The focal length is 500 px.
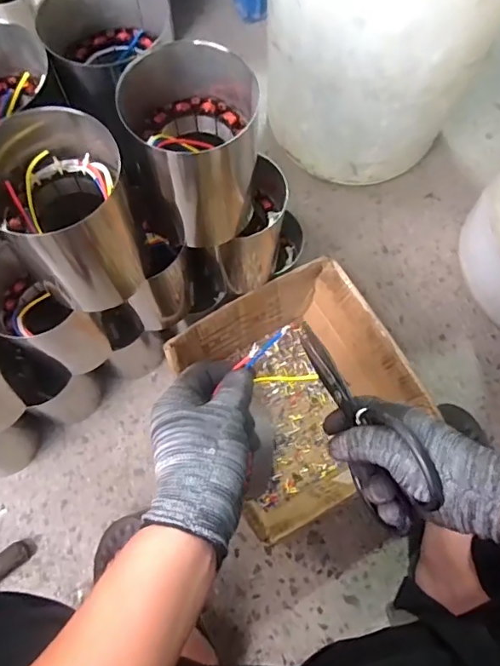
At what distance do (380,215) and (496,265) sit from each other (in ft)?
0.804

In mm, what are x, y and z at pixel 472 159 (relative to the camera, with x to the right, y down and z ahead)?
(441, -344, 984)

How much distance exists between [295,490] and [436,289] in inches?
17.10

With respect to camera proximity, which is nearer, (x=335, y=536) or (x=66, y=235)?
(x=66, y=235)

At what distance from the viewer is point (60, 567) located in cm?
73.8

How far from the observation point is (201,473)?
332 millimetres

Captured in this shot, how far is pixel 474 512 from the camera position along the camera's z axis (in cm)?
35.6

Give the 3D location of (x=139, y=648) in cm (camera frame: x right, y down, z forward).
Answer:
(-6.2, 17.8, 28.5)

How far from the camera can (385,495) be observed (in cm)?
40.0

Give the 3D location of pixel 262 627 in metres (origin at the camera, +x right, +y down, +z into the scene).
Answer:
(0.018, 0.417, 0.716)

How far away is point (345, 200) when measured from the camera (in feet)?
3.064

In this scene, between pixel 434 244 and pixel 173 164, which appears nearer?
pixel 173 164

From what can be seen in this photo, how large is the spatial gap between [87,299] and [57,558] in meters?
0.434

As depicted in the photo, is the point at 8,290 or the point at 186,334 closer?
the point at 8,290

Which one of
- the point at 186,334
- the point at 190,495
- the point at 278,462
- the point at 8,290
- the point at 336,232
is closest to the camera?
the point at 190,495

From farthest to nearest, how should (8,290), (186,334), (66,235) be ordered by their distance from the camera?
(186,334) → (8,290) → (66,235)

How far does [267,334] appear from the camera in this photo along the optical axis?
841 mm

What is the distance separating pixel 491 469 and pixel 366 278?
1.902 feet

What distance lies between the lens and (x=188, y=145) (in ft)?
1.697

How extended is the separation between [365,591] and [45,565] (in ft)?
1.541

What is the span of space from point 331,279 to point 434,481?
434 millimetres

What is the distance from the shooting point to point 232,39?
41.72 inches

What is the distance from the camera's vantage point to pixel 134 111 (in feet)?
1.517
